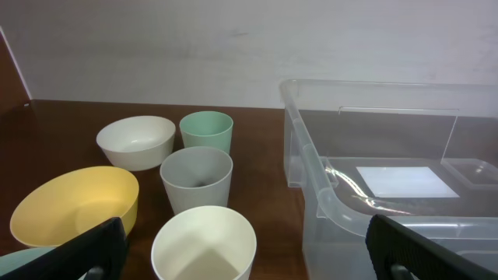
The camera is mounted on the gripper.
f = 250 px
[request] Consider the white bowl at <135, 139>. Is the container at <391, 145> to its right or its left in the image?
[reply] right
[request] If the robot picked up the white cup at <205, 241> and carried it over to the container at <391, 145>, would it move up or down in the image?
[reply] up
[request] Relative to the container at <391, 145>, is the white cup farther from or closer to the camera?
[reply] closer
